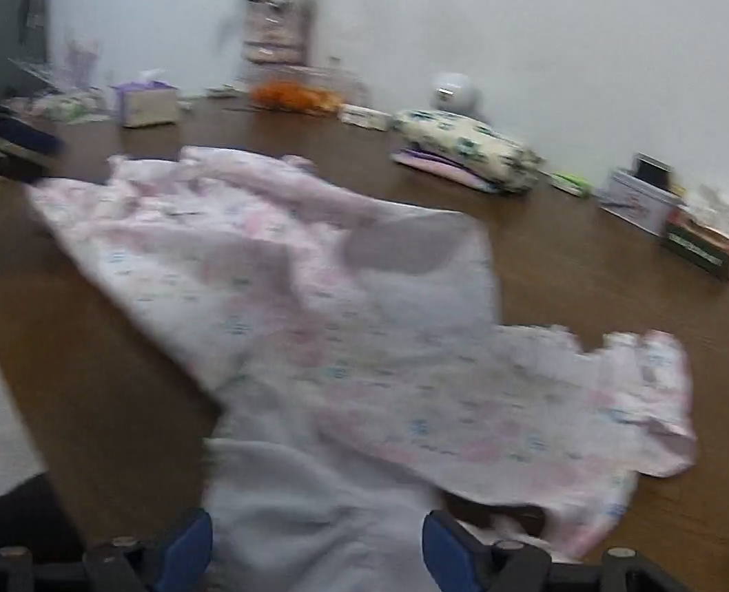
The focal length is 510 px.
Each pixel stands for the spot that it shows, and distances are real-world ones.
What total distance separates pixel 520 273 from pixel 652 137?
0.45 meters

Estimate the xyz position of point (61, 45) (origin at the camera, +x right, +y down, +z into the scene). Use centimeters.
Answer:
(-157.9, -148.8, 224.2)

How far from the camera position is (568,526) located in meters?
0.19

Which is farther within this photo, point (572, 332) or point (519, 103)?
point (519, 103)

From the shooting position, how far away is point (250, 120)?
2.743 feet

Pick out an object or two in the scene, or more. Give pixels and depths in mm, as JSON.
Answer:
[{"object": "tissue box", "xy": [147, 104], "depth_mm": 792}]

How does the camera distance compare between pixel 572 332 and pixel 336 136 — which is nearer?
pixel 572 332

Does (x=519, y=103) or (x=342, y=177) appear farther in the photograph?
(x=519, y=103)

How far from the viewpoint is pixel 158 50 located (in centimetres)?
157.0

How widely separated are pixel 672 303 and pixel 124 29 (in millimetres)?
2082

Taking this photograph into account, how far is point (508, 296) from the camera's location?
1.253 feet

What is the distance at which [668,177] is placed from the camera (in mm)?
616

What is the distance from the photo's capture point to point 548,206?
0.61 metres

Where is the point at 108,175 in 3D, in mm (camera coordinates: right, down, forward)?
(-298, -156, 553)

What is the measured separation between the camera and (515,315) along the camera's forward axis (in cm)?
35.7

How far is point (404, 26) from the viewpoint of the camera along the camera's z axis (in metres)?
0.89

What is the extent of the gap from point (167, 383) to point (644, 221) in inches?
25.10

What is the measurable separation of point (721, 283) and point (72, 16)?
9.262ft
